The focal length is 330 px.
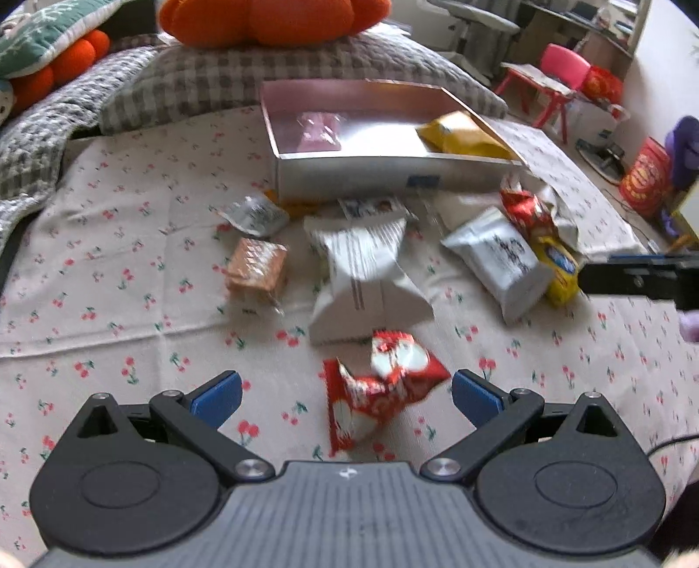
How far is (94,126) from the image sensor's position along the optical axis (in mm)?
305

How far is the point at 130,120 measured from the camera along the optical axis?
12.31 inches

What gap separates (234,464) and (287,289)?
165mm

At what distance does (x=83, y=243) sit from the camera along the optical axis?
0.222 meters

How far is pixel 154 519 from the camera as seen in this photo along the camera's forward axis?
0.128ft

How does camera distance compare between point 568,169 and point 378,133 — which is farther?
point 568,169

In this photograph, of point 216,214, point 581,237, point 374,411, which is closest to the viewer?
point 374,411

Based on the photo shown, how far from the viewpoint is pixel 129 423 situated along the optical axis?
2.68 inches

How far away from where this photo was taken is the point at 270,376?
185 millimetres

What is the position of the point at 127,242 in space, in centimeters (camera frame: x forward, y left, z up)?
(22.8, 18.6, 4.6)

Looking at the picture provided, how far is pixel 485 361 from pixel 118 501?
0.682ft

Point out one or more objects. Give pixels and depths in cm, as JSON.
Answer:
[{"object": "red snack packet", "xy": [378, 389], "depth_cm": 15.2}, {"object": "cherry-print cloth", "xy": [109, 271], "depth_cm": 21.1}]

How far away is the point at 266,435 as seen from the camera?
6.47 inches

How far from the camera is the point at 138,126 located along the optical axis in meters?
0.324

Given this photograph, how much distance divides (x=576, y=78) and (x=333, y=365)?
1801 millimetres

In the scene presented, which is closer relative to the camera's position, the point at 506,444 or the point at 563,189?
the point at 506,444

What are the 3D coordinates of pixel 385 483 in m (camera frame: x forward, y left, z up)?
(0.056, -0.008, -0.036)

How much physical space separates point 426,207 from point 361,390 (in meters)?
0.178
